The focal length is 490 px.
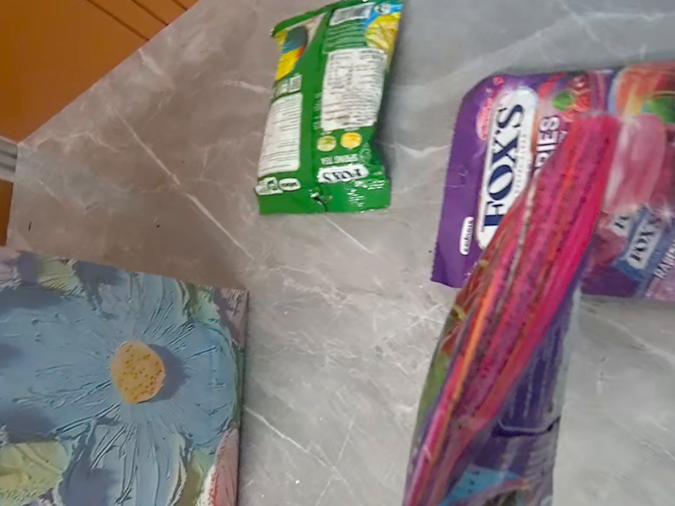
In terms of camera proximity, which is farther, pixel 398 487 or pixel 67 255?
pixel 67 255

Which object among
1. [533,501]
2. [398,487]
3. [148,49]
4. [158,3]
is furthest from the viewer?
[148,49]

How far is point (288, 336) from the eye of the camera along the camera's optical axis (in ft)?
1.329

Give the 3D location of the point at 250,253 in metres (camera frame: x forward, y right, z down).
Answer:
(0.457, -0.074, 0.002)

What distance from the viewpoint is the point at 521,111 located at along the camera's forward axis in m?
0.298

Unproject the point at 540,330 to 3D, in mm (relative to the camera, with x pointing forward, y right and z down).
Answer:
(95, 41, 15)

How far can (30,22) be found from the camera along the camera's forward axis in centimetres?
64.1

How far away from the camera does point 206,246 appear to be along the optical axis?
50.0 cm

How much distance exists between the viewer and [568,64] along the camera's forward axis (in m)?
0.310

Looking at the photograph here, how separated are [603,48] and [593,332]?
6.60 inches

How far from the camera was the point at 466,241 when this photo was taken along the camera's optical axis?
1.022 feet

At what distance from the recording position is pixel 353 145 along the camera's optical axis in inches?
14.61

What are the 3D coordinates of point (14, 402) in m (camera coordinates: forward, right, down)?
(0.268, -0.158, 0.071)

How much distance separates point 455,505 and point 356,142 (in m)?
0.305

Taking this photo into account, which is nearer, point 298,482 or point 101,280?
point 101,280

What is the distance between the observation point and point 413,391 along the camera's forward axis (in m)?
0.323

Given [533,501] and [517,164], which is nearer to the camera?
[533,501]

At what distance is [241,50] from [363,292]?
0.304m

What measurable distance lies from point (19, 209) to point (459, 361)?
0.842 metres

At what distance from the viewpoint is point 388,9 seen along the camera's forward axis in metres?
0.388

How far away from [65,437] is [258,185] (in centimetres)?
23.0

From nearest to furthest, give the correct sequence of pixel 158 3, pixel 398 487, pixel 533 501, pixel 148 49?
pixel 533 501 < pixel 398 487 < pixel 158 3 < pixel 148 49

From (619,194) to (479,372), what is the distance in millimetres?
199
